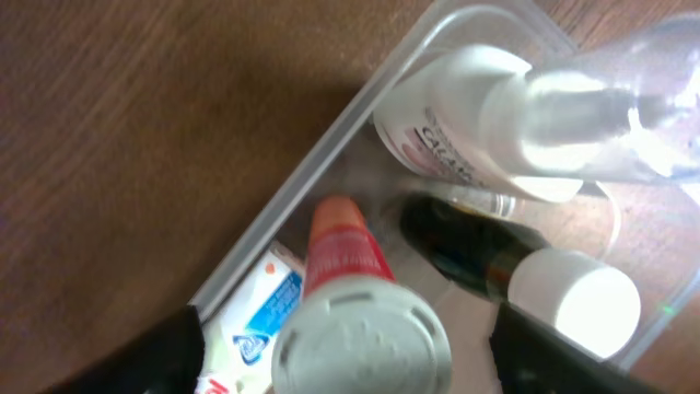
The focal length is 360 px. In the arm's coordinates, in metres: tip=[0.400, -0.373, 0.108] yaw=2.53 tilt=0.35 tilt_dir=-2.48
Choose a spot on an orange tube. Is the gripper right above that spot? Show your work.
Orange tube: at (341, 243)
Spot straight below the gripper: (347, 323)
Error right in the image ≈ 0.000 m
Error up in the image ≈ 0.019 m
Image right, in the arm's axes = (cos(yaw), sin(yaw)) = (cos(2.53), sin(2.53)) = (-0.819, 0.574)
Image up, in the arm's axes = (-sin(yaw), cos(yaw)) = (-0.574, -0.819)
Move = error right * image right + error up * image up = 0.000 * (-0.819, 0.574) + 0.019 * (-0.574, -0.819) = (-0.011, -0.016) m
Target = tip + move = (0.400, -0.373) + (-0.011, -0.016) = (0.389, -0.389) m
Length of the move = sqrt((-0.011)^2 + (-0.016)^2) = 0.019 m
Lined up (within 0.02 m)? 0.019 < 0.02, so yes
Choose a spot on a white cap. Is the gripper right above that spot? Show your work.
White cap: at (569, 294)
Spot straight below the gripper: (347, 323)
Error right in the image ≈ 0.061 m
Error up in the image ≈ 0.007 m
Image right, in the arm's axes = (cos(yaw), sin(yaw)) = (cos(2.53), sin(2.53)) = (-0.819, 0.574)
Image up, in the arm's axes = (-sin(yaw), cos(yaw)) = (-0.574, -0.819)
Move = error right * image right + error up * image up = 0.061 * (-0.819, 0.574) + 0.007 * (-0.574, -0.819) = (-0.054, 0.029) m
Target = tip + move = (0.400, -0.373) + (-0.054, 0.029) = (0.346, -0.344) m
Length of the move = sqrt((-0.054)^2 + 0.029^2) = 0.061 m
Lined up (within 0.02 m)? 0.061 >= 0.02, so no
